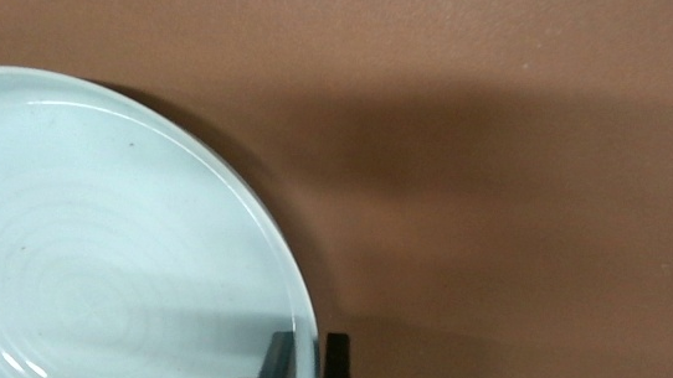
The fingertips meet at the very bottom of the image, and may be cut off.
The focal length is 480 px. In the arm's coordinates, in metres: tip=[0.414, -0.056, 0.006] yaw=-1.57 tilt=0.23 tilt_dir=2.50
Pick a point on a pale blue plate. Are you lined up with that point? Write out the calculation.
Pale blue plate: at (93, 288)
Going straight down, the gripper lands at: (313, 364)
Offset right in the image ≈ -0.086 m
Offset up in the image ≈ 0.017 m
Image right, in the arm's axes = (cos(yaw), sin(yaw)) = (cos(-1.57), sin(-1.57)) = (0.001, -1.000)
Image up, in the arm's axes = (-sin(yaw), cos(yaw)) = (1.000, 0.001)
Move = offset right * image right + offset up * image up = -0.086 * (0.001, -1.000) + 0.017 * (1.000, 0.001) = (0.017, 0.086) m
Goal = tip + move = (0.414, -0.056) + (0.017, 0.086) = (0.431, 0.030) m
Distance to move = sqrt(0.017^2 + 0.086^2) = 0.088 m
Lined up (within 0.02 m)? 0.088 >= 0.02, so no
